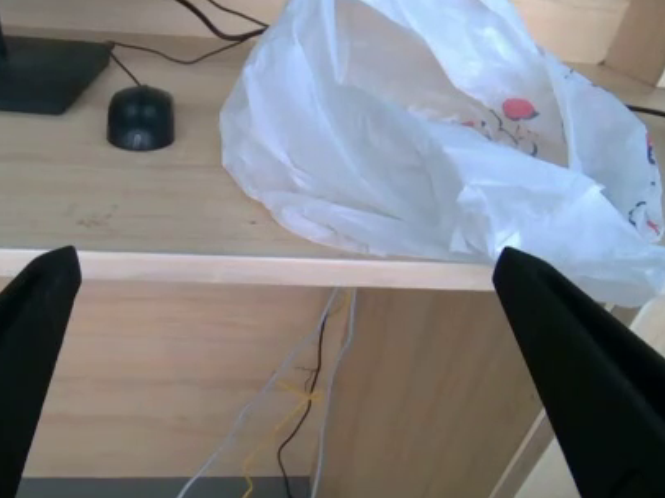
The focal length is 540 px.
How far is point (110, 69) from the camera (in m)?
0.562
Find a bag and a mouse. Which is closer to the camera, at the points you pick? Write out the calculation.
Bag: pixel (425, 143), depth: about 24.0 cm
Mouse: pixel (141, 120), depth: about 40.7 cm
Depths: 24.0 < 40.7
Closer to the camera: bag
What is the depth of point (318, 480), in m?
1.146
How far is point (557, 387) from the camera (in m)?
0.107
